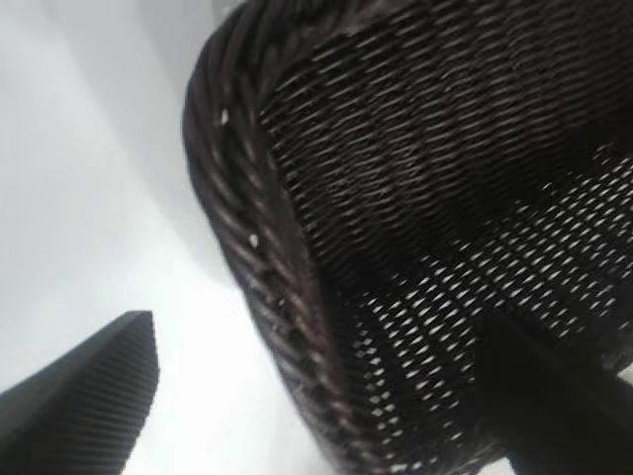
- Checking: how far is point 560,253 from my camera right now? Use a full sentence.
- The estimated depth of point 560,253 from the camera is 11.3 in.
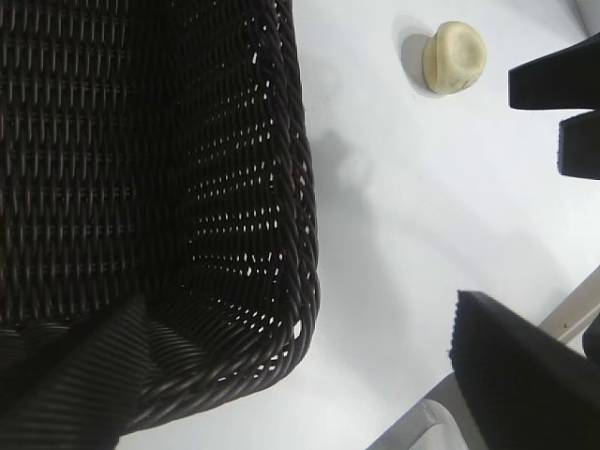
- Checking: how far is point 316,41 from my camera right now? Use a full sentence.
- The estimated depth of point 316,41 from the camera is 17.9 in.
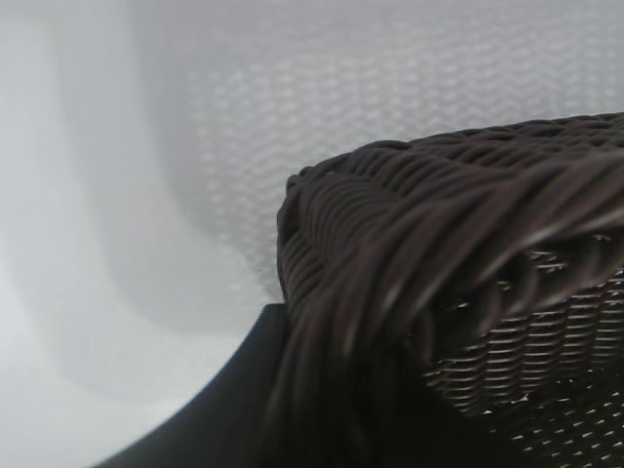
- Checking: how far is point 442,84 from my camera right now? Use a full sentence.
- The estimated depth of point 442,84 from the camera is 10.6 in.
